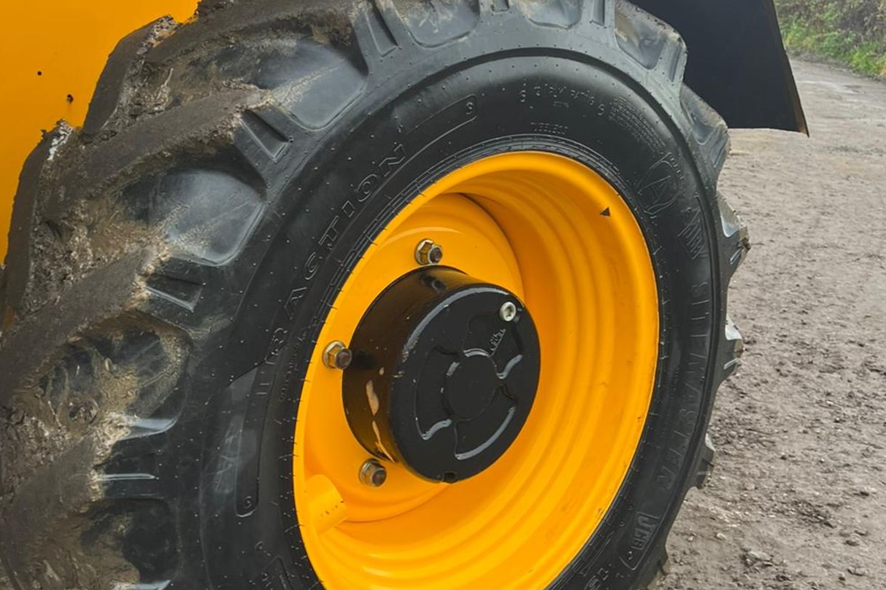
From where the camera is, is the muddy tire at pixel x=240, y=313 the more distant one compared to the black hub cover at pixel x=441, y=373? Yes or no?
No.

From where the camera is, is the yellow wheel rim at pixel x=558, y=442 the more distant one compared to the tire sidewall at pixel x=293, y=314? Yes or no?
Yes.

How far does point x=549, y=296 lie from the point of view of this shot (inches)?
Close to 78.1 inches.

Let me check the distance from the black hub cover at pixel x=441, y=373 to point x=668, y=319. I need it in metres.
0.358 metres

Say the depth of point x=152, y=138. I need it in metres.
Its depth is about 1.547 metres.

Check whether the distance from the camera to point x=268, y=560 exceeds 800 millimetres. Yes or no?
Yes.

